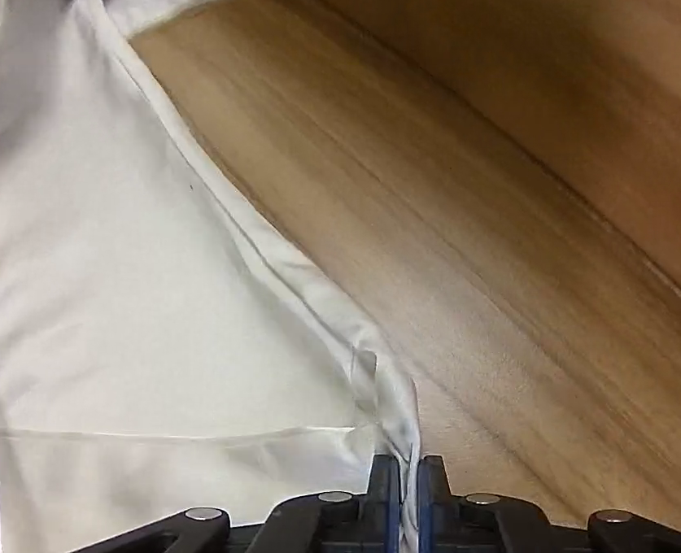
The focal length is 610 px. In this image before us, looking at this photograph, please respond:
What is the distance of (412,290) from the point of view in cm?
20.7

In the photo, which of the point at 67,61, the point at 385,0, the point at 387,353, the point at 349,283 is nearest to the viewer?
the point at 387,353

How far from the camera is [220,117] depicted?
0.26 meters

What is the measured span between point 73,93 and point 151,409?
0.589 feet

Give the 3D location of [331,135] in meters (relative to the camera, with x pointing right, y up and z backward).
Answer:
(-0.004, 0.058, -0.247)

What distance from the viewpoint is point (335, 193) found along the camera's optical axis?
23.2 cm

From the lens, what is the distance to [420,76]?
0.26 m

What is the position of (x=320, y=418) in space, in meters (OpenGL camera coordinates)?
(-0.007, -0.044, -0.188)

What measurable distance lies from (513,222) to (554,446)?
0.08 meters

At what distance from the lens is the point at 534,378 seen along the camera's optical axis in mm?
187

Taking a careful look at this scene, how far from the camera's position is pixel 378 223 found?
0.22 metres

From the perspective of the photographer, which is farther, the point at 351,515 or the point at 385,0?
the point at 385,0

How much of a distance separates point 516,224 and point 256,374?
0.11m

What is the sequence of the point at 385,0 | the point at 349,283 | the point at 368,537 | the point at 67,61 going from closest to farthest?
the point at 368,537
the point at 349,283
the point at 385,0
the point at 67,61

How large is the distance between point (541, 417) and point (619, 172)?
3.43 inches

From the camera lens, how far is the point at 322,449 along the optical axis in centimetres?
18.4

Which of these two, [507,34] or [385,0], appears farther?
[385,0]

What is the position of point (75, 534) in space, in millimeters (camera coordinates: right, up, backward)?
(-92, -84, -179)

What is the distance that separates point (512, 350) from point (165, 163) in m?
0.16

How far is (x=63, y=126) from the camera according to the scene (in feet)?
0.89

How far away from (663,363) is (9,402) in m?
0.24

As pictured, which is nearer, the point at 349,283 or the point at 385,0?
the point at 349,283

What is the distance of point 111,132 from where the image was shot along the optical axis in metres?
0.26
